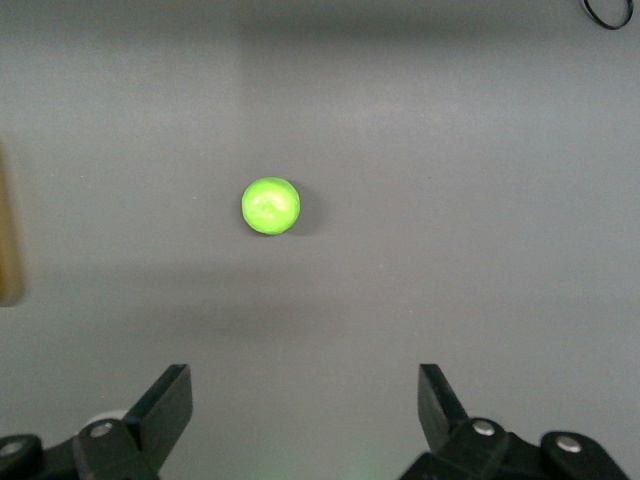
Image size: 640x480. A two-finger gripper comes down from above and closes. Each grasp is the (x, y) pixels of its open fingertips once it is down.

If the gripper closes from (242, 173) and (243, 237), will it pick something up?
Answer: No

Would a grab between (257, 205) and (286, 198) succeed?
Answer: No

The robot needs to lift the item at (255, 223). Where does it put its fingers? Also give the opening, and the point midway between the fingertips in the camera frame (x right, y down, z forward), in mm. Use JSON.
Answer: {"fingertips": [[247, 181], [294, 229]], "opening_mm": 90, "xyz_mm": [-69, -48, 524]}

